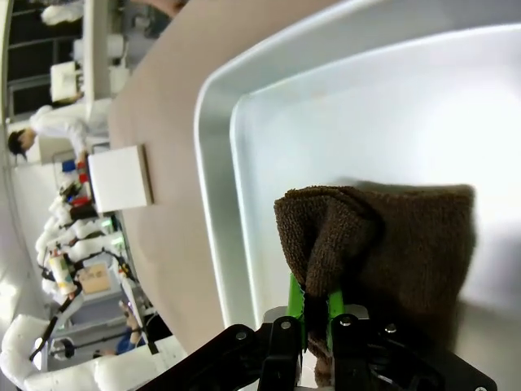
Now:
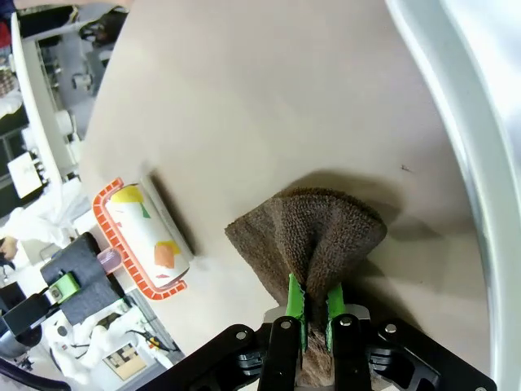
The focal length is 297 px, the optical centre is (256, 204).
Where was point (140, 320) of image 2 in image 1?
[119, 245]
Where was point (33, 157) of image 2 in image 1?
[79, 67]
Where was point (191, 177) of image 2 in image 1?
[158, 159]
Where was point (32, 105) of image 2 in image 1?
[92, 31]
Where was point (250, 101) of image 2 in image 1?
[181, 138]
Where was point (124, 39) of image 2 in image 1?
[149, 58]
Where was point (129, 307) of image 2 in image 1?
[115, 230]
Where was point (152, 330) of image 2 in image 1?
[126, 257]
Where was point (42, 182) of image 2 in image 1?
[79, 92]
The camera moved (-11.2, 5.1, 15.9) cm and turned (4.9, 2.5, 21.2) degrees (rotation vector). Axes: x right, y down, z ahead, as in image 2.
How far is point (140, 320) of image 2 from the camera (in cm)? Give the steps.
Same point in image 1: (119, 245)
Lens distortion: too large to triangulate
Depth ≈ 182.0 cm
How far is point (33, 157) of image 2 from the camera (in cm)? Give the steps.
Same point in image 1: (79, 67)
Lens distortion: too large to triangulate
Depth ≈ 377.2 cm
